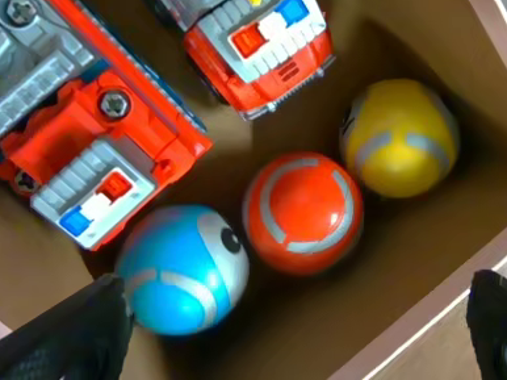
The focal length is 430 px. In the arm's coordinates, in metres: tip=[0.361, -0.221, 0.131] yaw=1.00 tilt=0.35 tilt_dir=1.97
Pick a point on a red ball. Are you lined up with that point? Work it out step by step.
Red ball: at (304, 203)
Going straight down, the gripper lands at: (256, 180)
Offset right in the image ≈ 0.019 m
Offset up in the image ≈ -0.007 m
Image right, in the arm's axes = (cos(yaw), sin(yaw)) = (cos(1.00), sin(1.00)) = (0.540, 0.841)
Image up, in the arm's axes = (-sin(yaw), cos(yaw)) = (-0.841, 0.540)
Move = offset right × image right + offset up × image up = 0.019 × (0.540, 0.841) + (-0.007) × (-0.841, 0.540) = (0.016, 0.012) m
Goal = tip + move = (0.361, -0.221) + (0.016, 0.012) = (0.377, -0.209) m
Length of the move = √(0.016² + 0.012²) = 0.02000 m
Lined up (within 0.02 m)? 0.02000 ≥ 0.02, so no
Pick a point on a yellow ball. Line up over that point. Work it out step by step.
Yellow ball: at (399, 130)
Going straight down, the gripper lands at: (256, 180)
Offset right in the image ≈ 0.060 m
Offset up in the image ≈ 0.024 m
Image right, in the arm's axes = (cos(yaw), sin(yaw)) = (cos(1.00), sin(1.00)) = (0.540, 0.841)
Image up, in the arm's axes = (-sin(yaw), cos(yaw)) = (-0.841, 0.540)
Move = offset right × image right + offset up × image up = 0.060 × (0.540, 0.841) + 0.024 × (-0.841, 0.540) = (0.012, 0.063) m
Goal = tip + move = (0.361, -0.221) + (0.012, 0.063) = (0.373, -0.158) m
Length of the move = √(0.012² + 0.063²) = 0.064 m
Lined up before the move (within 0.02 m)? 0.064 ≥ 0.02, so no
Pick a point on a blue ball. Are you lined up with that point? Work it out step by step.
Blue ball: at (184, 263)
Going straight down, the gripper lands at: (256, 180)
Offset right in the image ≈ -0.032 m
Offset up in the image ≈ -0.028 m
Image right, in the arm's axes = (cos(yaw), sin(yaw)) = (cos(1.00), sin(1.00)) = (0.540, 0.841)
Image up, in the arm's axes = (-sin(yaw), cos(yaw)) = (-0.841, 0.540)
Move = offset right × image right + offset up × image up = -0.032 × (0.540, 0.841) + (-0.028) × (-0.841, 0.540) = (0.006, -0.042) m
Goal = tip + move = (0.361, -0.221) + (0.006, -0.042) = (0.367, -0.263) m
Length of the move = √(0.006² + (-0.042)²) = 0.042 m
Lined up (within 0.02 m)? 0.042 ≥ 0.02, so no
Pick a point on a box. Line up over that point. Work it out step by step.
Box: at (423, 29)
Going straight down, the gripper lands at: (256, 180)
Offset right in the image ≈ 0.070 m
Offset up in the image ≈ 0.067 m
Image right, in the arm's axes = (cos(yaw), sin(yaw)) = (cos(1.00), sin(1.00)) = (0.540, 0.841)
Image up, in the arm's axes = (-sin(yaw), cos(yaw)) = (-0.841, 0.540)
Move = offset right × image right + offset up × image up = 0.070 × (0.540, 0.841) + 0.067 × (-0.841, 0.540) = (-0.019, 0.095) m
Goal = tip + move = (0.361, -0.221) + (-0.019, 0.095) = (0.342, -0.126) m
Length of the move = √((-0.019)² + 0.095²) = 0.097 m
Lined up before the move (within 0.02 m)? 0.097 ≥ 0.02, so no
